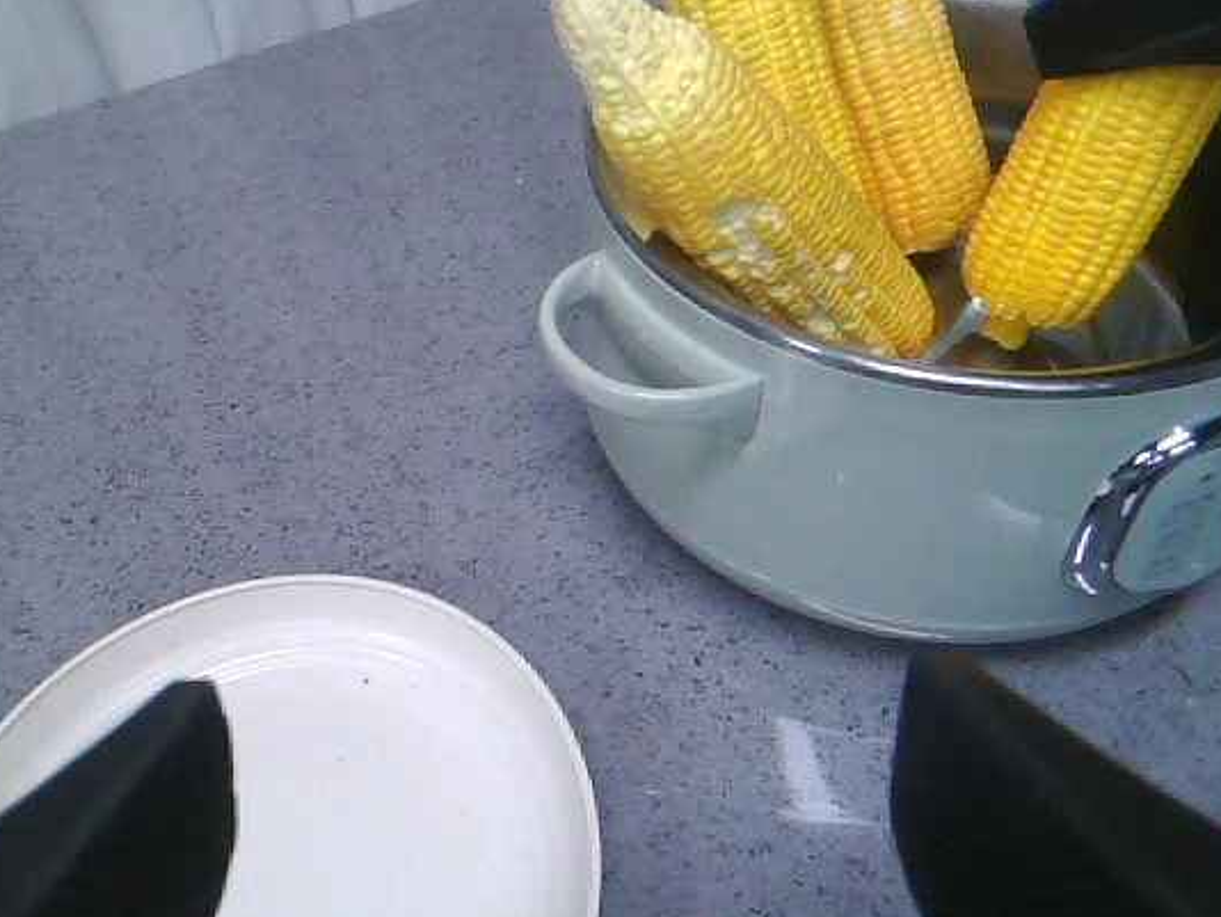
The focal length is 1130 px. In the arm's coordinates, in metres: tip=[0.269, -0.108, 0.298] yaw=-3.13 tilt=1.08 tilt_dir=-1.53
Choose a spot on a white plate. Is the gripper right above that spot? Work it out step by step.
White plate: at (408, 911)
Going straight down, the gripper lands: below the picture
Gap right in the picture ≈ -0.053 m
Gap up in the picture ≈ 0.057 m
Picture right, in the arm's axes = (cos(yaw), sin(yaw)) = (cos(-3.13), sin(-3.13)) = (-1.000, -0.012)
Picture up, in the arm's axes = (-sin(yaw), cos(yaw)) = (0.012, -1.000)
Move = gap right × picture right + gap up × picture up = -0.053 × (-1.000, -0.012) + 0.057 × (0.012, -1.000) = (0.054, -0.056) m
Goal = tip + move = (0.269, -0.108) + (0.054, -0.056) = (0.323, -0.164) m
Distance to move = √(0.054² + (-0.056)²) = 0.078 m
Lined up (within 0.02 m)? 0.078 ≥ 0.02, so no
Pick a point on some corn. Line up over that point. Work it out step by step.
Corn: at (728, 172)
Going straight down, the gripper lands: below the picture
Gap right in the picture ≈ 0.042 m
Gap up in the picture ≈ 0.199 m
Picture right, in the arm's axes = (cos(yaw), sin(yaw)) = (cos(-3.13), sin(-3.13)) = (-1.000, -0.012)
Picture up, in the arm's axes = (-sin(yaw), cos(yaw)) = (0.012, -1.000)
Move = gap right × picture right + gap up × picture up = 0.042 × (-1.000, -0.012) + 0.199 × (0.012, -1.000) = (-0.040, -0.200) m
Goal = tip + move = (0.269, -0.108) + (-0.040, -0.200) = (0.229, -0.308) m
Distance to move = √((-0.040)² + (-0.200)²) = 0.204 m
Already lined up (within 0.02 m)? 0.204 ≥ 0.02, so no
